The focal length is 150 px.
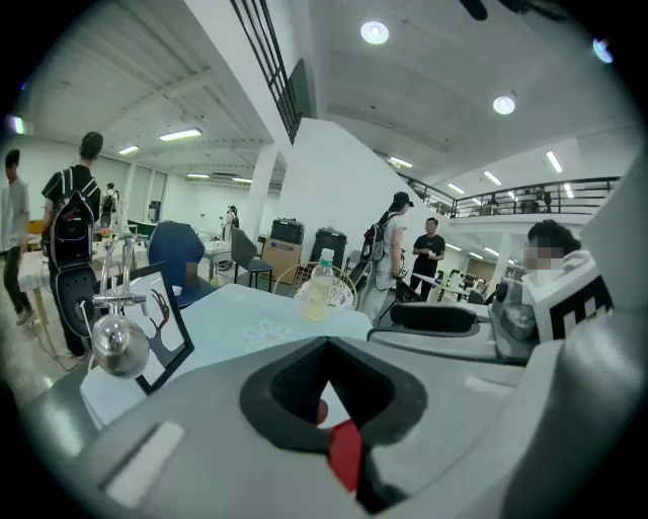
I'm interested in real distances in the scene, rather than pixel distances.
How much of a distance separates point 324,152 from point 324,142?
268 millimetres

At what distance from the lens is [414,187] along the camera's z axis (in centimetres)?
430.5

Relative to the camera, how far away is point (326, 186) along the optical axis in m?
2.98

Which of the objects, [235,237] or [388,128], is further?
[388,128]

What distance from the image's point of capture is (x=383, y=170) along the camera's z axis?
9.628 feet

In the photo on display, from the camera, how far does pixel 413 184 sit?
4302 millimetres

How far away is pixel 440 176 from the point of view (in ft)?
13.55

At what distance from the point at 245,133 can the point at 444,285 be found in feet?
13.17

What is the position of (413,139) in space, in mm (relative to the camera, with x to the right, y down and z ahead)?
(2775, -3828, 3674)

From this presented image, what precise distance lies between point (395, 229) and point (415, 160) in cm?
473.0

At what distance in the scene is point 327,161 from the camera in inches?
115.01

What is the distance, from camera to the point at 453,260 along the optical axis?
4628mm

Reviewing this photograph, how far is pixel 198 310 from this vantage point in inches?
14.71

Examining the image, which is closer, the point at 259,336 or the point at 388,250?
the point at 259,336

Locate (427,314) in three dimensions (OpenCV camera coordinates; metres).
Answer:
(0.121, 0.064, 0.156)

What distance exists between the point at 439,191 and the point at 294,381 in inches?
250.46

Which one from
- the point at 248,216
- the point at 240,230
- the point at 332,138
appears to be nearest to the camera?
the point at 240,230

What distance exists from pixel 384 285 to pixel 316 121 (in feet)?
12.53

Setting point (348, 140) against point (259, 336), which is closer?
point (259, 336)

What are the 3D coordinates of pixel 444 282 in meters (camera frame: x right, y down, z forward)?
(1.288, 0.236, 1.397)

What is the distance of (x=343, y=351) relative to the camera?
8.4 cm

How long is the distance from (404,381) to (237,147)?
401.0cm

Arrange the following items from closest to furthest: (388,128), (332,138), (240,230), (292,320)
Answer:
(292,320) < (240,230) < (332,138) < (388,128)
